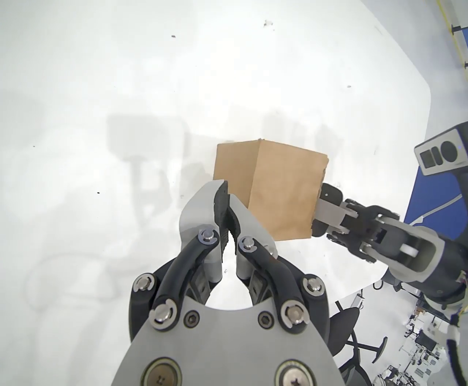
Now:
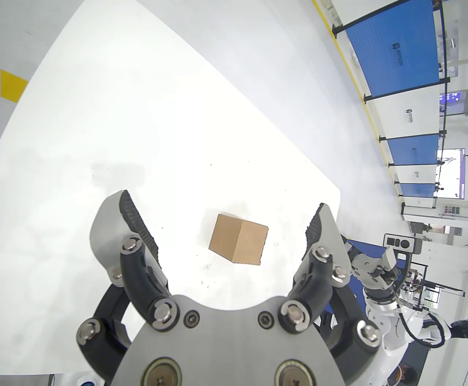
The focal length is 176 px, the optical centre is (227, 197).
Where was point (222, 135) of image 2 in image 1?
out of view
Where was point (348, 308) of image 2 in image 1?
on the gripper
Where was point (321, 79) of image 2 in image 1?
out of view
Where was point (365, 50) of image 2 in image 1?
out of view
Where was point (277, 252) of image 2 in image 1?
hidden
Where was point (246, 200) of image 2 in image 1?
[275, 110]
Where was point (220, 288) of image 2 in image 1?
hidden
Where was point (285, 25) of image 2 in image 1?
out of view
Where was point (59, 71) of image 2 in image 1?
out of view
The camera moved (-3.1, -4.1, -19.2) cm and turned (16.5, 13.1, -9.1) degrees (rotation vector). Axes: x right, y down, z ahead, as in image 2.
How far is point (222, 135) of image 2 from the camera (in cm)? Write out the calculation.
Same point in image 1: out of view, so can't triangulate
Depth ~ 37.7 cm
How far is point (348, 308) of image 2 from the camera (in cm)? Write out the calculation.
Same point in image 1: it moves with the camera, so can't triangulate
Depth ~ 7.2 cm
